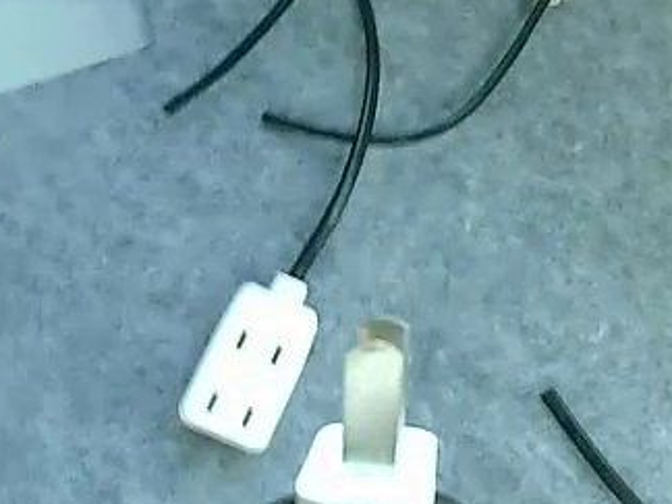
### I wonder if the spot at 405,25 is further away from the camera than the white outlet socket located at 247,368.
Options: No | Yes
Yes

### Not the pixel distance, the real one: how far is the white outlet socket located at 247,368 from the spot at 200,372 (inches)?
0.6 inches

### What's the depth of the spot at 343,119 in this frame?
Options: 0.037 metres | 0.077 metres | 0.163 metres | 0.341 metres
0.341 metres

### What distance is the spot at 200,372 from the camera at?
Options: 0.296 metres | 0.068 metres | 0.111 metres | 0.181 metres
0.296 metres

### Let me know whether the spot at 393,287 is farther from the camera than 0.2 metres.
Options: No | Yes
Yes

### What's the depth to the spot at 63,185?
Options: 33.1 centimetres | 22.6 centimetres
33.1 centimetres

